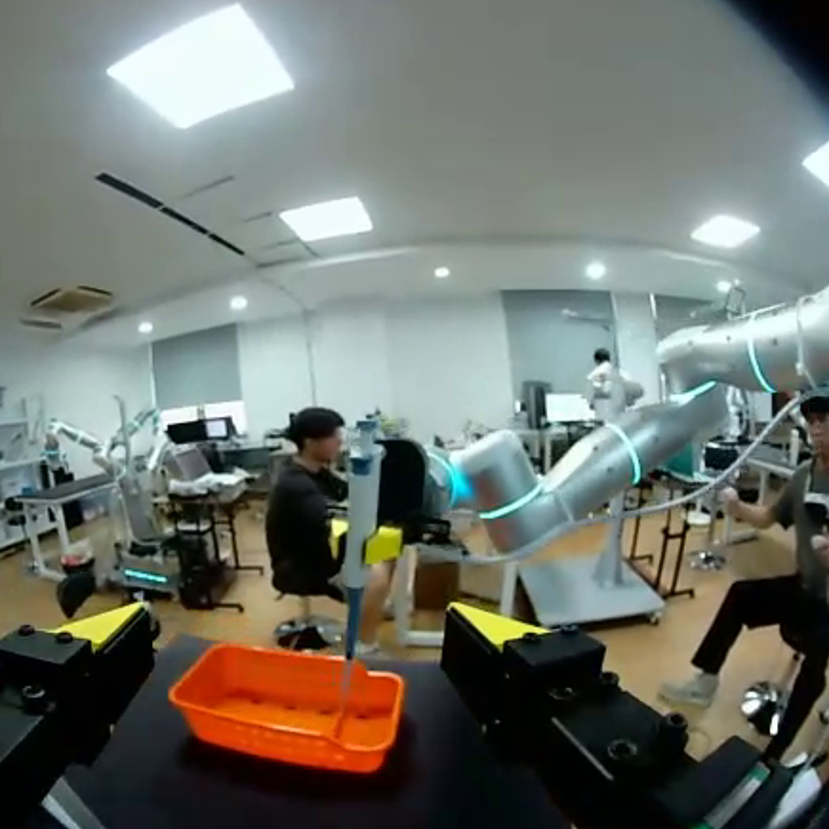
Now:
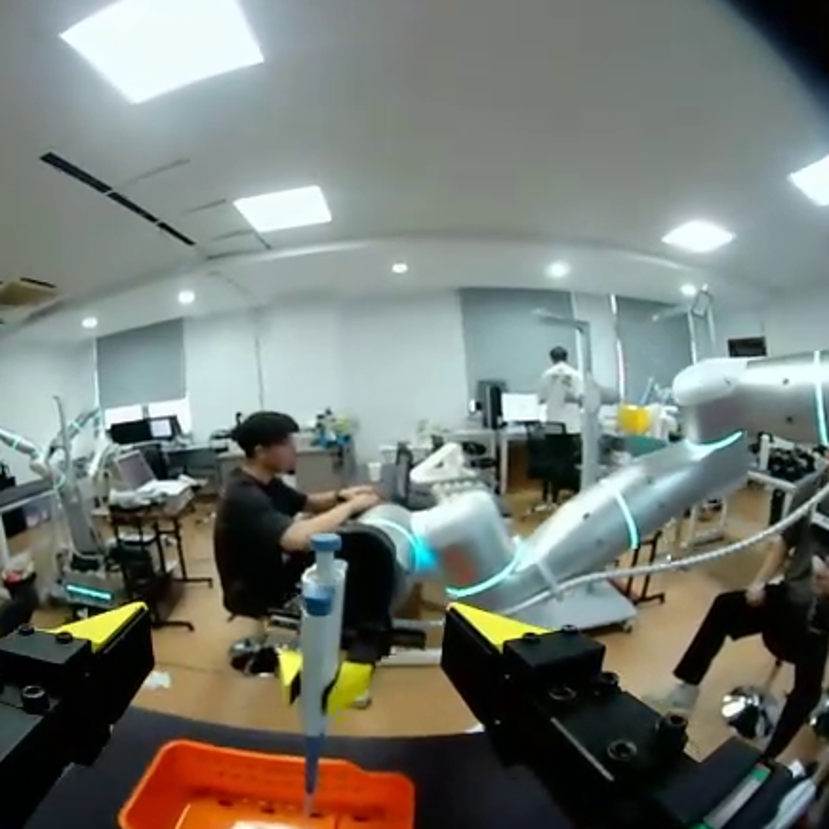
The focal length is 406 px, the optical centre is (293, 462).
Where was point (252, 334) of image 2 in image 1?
[303, 338]
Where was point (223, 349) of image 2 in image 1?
[276, 352]
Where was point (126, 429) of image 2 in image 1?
[182, 430]
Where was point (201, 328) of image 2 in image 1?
[253, 332]
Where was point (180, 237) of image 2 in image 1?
[230, 247]
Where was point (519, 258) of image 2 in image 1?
[556, 259]
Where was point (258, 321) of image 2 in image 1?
[308, 325]
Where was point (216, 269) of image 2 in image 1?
[266, 277]
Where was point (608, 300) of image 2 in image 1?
[648, 299]
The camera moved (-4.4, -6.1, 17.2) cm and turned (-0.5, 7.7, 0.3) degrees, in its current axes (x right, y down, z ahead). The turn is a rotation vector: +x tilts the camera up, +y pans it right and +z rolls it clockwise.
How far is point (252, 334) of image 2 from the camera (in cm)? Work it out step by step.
Match in image 1: (303, 338)
Lens distortion: small
Without the rotation = (303, 338) rotated by (0.5, -7.7, -0.3) degrees = (248, 333)
Parallax in x = 248 - 252 = -4 px, too small to triangulate
Depth by eye ≈ 513.6 cm
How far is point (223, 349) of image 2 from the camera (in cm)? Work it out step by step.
Match in image 1: (276, 352)
Lens distortion: small
Without the rotation = (276, 352) rotated by (0.5, -7.7, -0.3) degrees = (220, 347)
Parallax in x = 220 - 223 = -3 px, too small to triangulate
Depth by eye ≈ 524.9 cm
